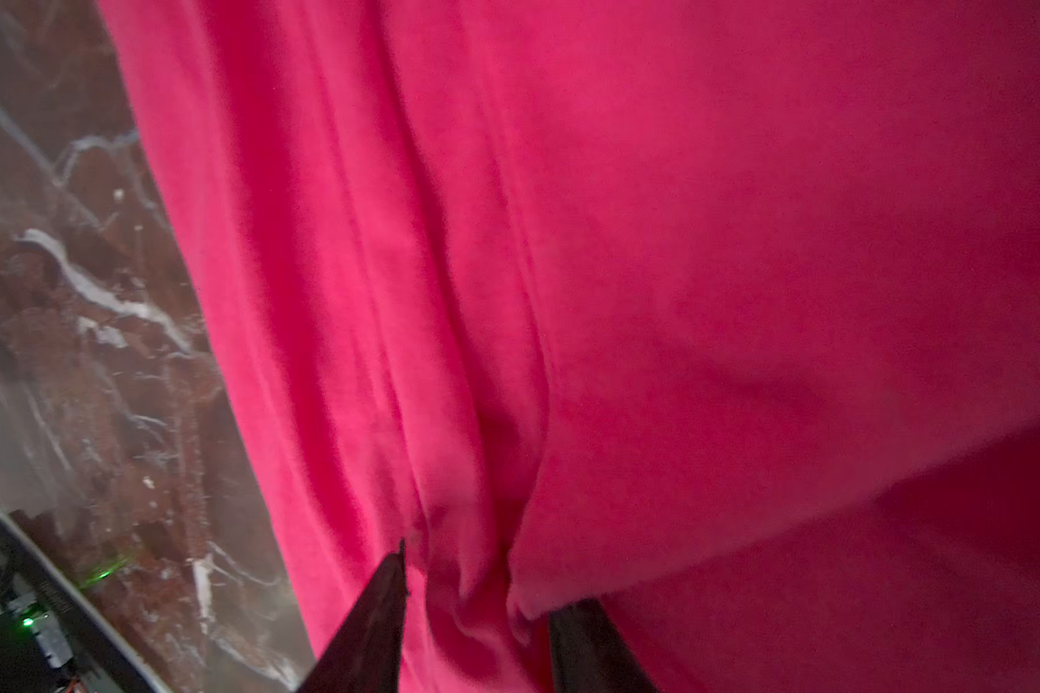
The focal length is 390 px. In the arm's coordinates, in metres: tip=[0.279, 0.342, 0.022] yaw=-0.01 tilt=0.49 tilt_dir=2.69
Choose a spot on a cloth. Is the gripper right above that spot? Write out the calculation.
Cloth: at (614, 268)
Spot straight below the gripper: (470, 566)
Gap right in the picture ≈ 0.026 m
Gap up in the picture ≈ 0.067 m
Picture right, in the arm's axes = (cos(yaw), sin(yaw)) = (cos(-0.01), sin(-0.01)) = (1.000, -0.010)
Picture up, in the arm's axes = (-sin(yaw), cos(yaw)) = (0.010, 1.000)
Move = gap right · picture right + gap up · picture up = 0.026 · (1.000, -0.010) + 0.067 · (0.010, 1.000) = (0.027, 0.067) m
Target = tip + move = (0.279, 0.342) + (0.027, 0.067) = (0.306, 0.409) m
Length of the move = √(0.027² + 0.067²) = 0.072 m
Lined up (within 0.02 m)? 0.072 ≥ 0.02, so no
